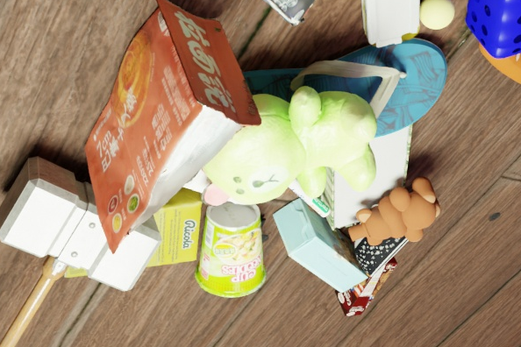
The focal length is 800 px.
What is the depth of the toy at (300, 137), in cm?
87.1
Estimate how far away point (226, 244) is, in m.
1.027
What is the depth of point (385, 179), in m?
1.052
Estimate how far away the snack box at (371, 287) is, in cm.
130.3
